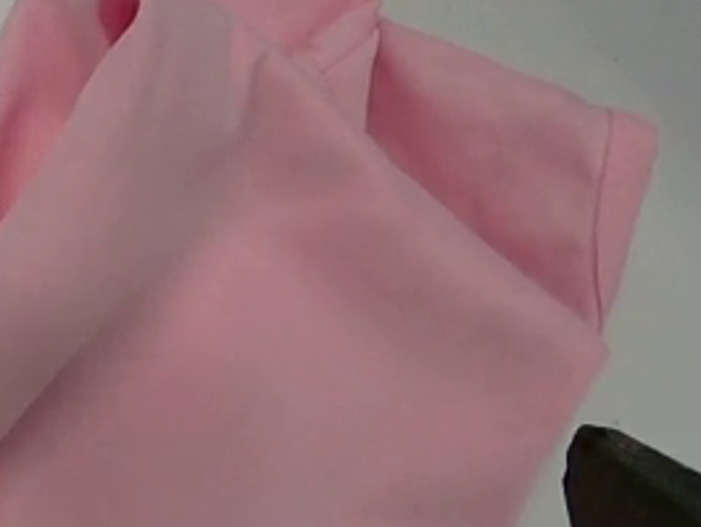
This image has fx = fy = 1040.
Going by depth from the camera, is point <678, 401> the nearer one relative to point <357, 275>? Write 1 for yes and 0 for no. 0
Estimate how far point <357, 275> lies from point <441, 196> in the physical scene. 5.2 centimeters
Give the depth of point <172, 512> relative to the camera. 23.5 centimeters
From this vantage point, how far off is point <238, 85>? 22.2 centimeters
